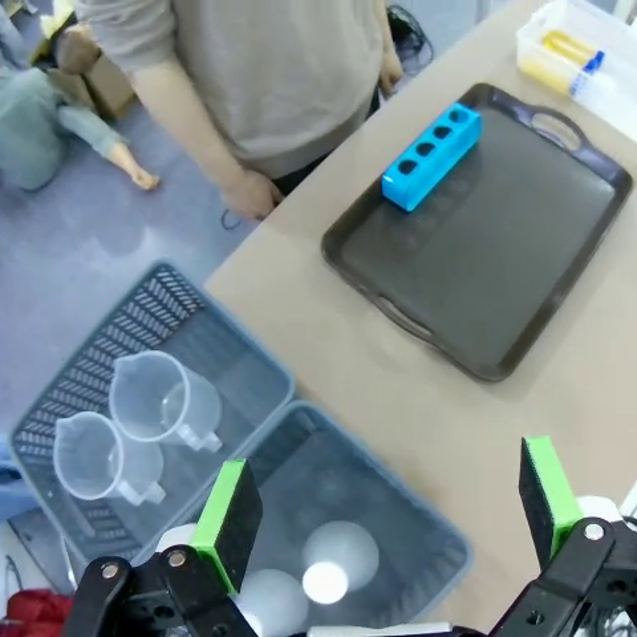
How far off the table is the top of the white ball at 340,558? about 14.8 cm
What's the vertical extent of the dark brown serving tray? about 1.8 cm
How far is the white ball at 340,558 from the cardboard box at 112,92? about 218.6 cm
